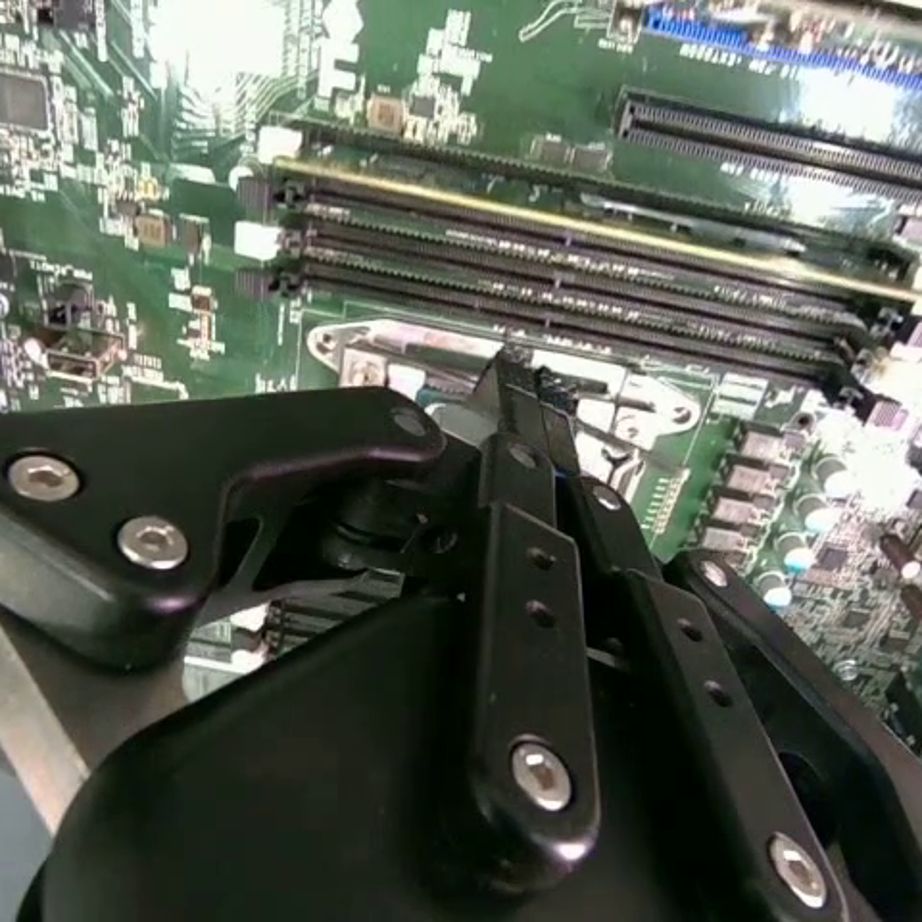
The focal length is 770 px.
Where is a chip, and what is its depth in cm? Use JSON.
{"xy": [20, 91], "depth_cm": 17.0}
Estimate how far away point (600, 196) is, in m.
0.169
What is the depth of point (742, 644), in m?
0.106
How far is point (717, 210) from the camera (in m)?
0.171
